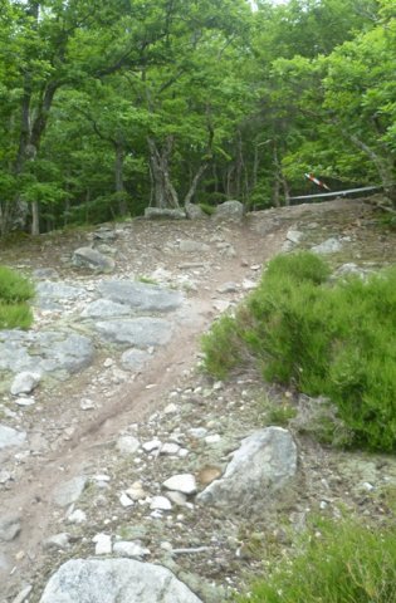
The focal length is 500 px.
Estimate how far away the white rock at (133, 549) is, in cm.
303.7
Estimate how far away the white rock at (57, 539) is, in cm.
325.4
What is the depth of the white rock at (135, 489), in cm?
365.4
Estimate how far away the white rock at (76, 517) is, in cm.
344.9
